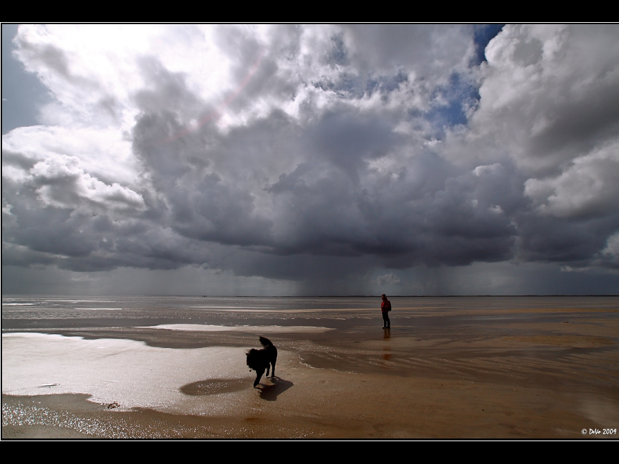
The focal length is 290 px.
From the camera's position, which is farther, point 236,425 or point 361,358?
point 361,358

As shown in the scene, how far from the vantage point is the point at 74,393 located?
6361mm

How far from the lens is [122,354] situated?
10260 millimetres

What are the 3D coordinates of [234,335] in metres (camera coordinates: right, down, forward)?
(-3.81, 5.30, 14.88)

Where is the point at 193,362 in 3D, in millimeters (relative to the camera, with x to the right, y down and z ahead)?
(-3636, 4094, 9155)

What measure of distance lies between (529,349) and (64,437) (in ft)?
45.7

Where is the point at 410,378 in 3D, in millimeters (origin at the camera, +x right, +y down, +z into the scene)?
(2531, 3681, 7225)

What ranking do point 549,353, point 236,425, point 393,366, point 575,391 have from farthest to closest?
point 549,353
point 393,366
point 575,391
point 236,425

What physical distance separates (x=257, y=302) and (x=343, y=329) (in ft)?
176

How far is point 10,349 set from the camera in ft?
35.9

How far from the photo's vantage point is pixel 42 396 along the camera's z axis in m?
6.22

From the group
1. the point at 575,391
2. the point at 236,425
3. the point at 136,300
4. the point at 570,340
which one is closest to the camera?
the point at 236,425

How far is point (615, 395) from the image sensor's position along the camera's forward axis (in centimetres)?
628

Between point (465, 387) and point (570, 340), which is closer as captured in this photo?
point (465, 387)

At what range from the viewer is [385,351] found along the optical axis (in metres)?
10.8

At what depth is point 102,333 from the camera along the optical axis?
15.3m

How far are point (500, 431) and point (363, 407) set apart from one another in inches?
86.9

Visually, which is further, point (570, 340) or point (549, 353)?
point (570, 340)

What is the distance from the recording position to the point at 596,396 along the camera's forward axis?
611 cm

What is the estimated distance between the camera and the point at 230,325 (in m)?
19.4

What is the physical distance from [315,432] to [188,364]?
570 centimetres

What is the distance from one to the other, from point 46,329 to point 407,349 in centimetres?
1988

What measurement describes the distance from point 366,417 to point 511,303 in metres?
73.5
